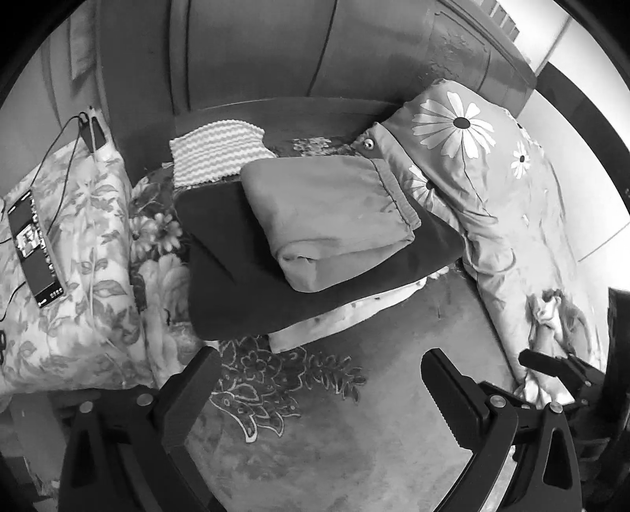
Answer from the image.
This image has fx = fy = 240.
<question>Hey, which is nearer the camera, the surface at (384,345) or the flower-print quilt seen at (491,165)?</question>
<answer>The surface at (384,345)</answer>
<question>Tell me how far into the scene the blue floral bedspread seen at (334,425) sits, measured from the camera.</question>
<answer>31.5 cm</answer>
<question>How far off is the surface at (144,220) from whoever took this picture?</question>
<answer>35.1 cm</answer>
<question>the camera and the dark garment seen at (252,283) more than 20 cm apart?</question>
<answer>Yep</answer>
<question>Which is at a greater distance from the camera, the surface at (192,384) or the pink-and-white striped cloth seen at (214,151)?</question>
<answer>The pink-and-white striped cloth seen at (214,151)</answer>
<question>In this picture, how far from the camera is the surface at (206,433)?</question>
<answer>26.2 cm</answer>
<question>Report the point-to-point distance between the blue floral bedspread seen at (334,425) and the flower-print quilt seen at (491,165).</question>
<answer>67.7 cm</answer>
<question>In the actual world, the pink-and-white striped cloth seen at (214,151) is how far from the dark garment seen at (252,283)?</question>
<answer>34.2 cm</answer>
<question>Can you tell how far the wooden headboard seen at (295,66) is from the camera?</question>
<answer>36.1 cm</answer>
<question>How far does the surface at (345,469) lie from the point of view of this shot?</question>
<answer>28.3 cm</answer>
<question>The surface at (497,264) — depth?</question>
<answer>44.0 cm</answer>
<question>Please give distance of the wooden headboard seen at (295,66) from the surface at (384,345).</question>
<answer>56.8 cm</answer>
